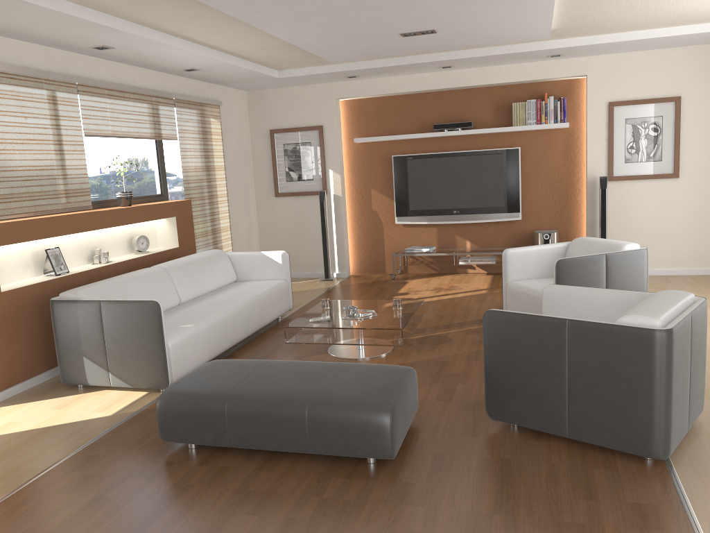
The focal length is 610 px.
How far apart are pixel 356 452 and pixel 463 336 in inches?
93.3

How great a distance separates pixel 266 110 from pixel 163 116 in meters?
2.05

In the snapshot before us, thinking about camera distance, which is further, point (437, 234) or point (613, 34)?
point (437, 234)

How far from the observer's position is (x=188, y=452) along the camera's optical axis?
3266mm

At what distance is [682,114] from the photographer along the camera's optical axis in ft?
22.2

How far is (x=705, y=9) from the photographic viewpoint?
5273mm

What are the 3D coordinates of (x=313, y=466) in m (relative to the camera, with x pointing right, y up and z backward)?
(-0.20, -0.98, -3.03)

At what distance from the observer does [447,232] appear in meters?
7.96

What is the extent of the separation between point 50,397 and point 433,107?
5.50 meters

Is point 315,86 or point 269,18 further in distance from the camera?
point 315,86

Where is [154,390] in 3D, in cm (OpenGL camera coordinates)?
(-139, -86, -425)

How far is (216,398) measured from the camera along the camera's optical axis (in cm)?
314

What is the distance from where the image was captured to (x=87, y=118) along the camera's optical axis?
520 cm

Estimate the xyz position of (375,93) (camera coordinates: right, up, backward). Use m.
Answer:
(0.25, 2.16, -7.66)

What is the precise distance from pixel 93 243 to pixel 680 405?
475 centimetres

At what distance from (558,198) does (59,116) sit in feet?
18.1

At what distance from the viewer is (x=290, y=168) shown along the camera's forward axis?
8135 mm

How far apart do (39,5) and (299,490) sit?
3.21 m

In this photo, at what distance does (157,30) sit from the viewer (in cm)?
484

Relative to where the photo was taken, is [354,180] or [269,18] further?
[354,180]

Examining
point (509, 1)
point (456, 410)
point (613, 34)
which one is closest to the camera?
point (456, 410)

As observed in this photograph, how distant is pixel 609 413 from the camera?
114 inches

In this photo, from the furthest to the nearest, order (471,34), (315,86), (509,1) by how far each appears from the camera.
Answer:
(315,86)
(471,34)
(509,1)
